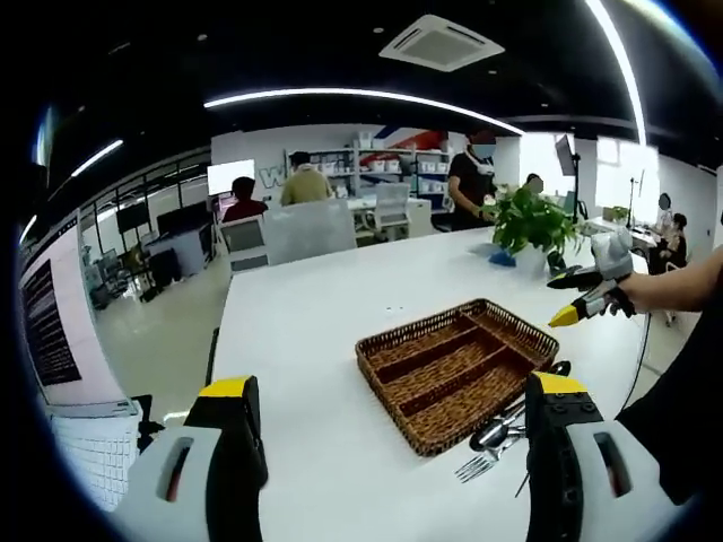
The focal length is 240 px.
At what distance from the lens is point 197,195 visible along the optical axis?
3.372 meters

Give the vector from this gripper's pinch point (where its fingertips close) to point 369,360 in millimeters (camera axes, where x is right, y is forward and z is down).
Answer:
(-23, 322, 111)

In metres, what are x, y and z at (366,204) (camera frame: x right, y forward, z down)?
(-0.219, 3.039, -0.966)

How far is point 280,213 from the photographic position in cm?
105.7

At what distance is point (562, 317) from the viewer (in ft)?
0.917

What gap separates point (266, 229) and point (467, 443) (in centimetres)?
114.0

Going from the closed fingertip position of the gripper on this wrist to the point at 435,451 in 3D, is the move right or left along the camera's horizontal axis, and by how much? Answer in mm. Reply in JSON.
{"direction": "right", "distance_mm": 73}

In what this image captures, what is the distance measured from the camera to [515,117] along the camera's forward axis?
3692 mm

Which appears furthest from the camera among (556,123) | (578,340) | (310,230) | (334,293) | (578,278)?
(556,123)

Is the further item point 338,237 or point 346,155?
point 346,155

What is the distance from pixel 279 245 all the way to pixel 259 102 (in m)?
3.788

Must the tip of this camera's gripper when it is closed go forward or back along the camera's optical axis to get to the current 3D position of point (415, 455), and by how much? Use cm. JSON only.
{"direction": "forward", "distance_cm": 13.8}

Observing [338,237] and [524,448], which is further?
[338,237]

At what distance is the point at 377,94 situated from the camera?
125.45 inches

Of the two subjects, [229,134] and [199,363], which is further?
[229,134]

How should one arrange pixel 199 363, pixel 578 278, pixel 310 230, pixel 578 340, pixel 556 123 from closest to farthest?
pixel 578 278
pixel 578 340
pixel 310 230
pixel 199 363
pixel 556 123

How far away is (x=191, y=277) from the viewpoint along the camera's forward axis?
299.6 centimetres

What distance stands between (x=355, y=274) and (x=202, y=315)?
218.7 centimetres

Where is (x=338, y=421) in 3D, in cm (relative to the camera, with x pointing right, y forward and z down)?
(-7.0, 31.8, 22.3)

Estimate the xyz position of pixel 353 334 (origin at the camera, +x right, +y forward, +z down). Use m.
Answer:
(-0.068, 0.522, 0.127)

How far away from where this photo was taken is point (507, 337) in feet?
1.597

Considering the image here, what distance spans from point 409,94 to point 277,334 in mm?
4577

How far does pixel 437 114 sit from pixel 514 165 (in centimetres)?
210.4

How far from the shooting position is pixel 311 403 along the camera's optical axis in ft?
1.135

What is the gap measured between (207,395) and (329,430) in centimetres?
28.6

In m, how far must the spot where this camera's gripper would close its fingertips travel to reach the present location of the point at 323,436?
0.264

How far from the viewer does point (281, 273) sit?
0.840 meters
